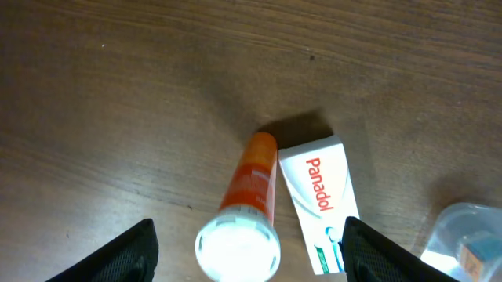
Along the gripper's own axes, the tube at (250, 195) is offset from the fingertips by 0 mm right, 0 mm up and 21 mm forward.
The axial distance from the jaws to the box at (321, 199) is 95 mm.
Compared with the fingertips, the box at (321, 199) sits off to the side by 57 mm right.
